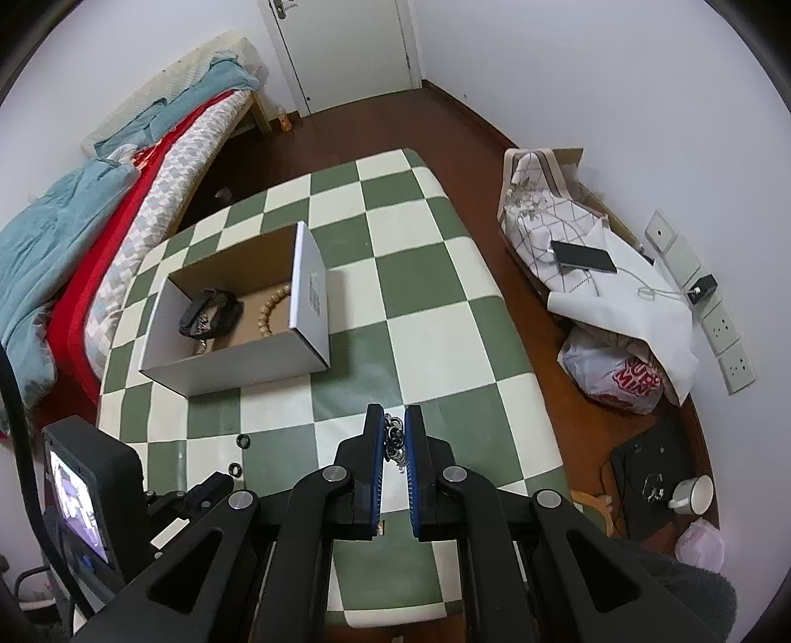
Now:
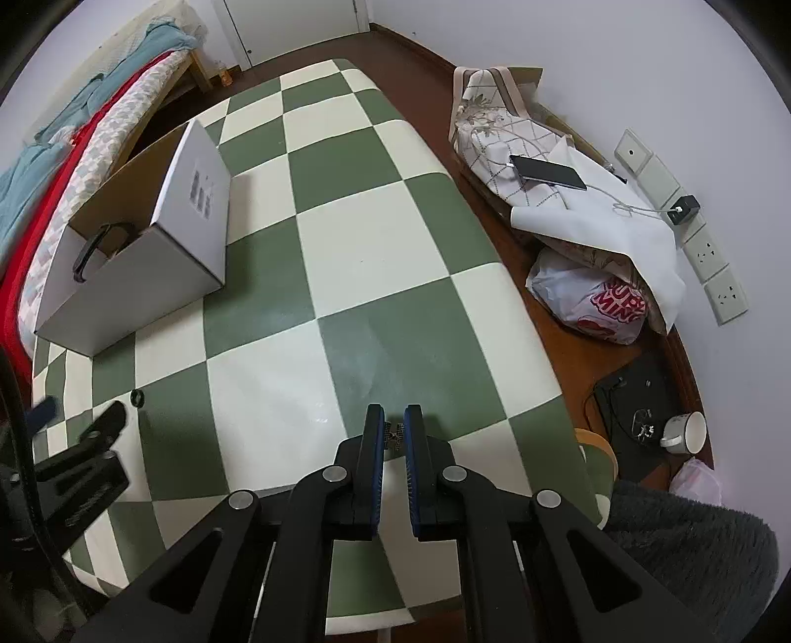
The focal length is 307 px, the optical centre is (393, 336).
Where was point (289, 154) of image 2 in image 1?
[376, 258]
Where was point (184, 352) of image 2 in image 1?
[293, 414]
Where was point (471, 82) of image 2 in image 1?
[520, 166]
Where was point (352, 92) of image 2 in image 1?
[424, 198]
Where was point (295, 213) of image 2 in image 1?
[386, 318]
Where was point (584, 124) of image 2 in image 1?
[618, 203]
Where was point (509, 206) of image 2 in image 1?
[548, 289]
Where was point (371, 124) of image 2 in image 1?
[442, 239]
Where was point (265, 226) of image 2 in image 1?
[362, 325]
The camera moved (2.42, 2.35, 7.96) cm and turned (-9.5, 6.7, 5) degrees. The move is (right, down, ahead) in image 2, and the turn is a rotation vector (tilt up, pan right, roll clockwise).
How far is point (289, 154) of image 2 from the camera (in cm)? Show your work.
Match in image 1: (376, 258)
Lens distortion: too large to triangulate
Estimated depth ≈ 21.0 cm
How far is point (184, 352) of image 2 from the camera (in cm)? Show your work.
Match in image 1: (293, 414)
Lens distortion: too large to triangulate
Estimated depth ≈ 16.3 cm
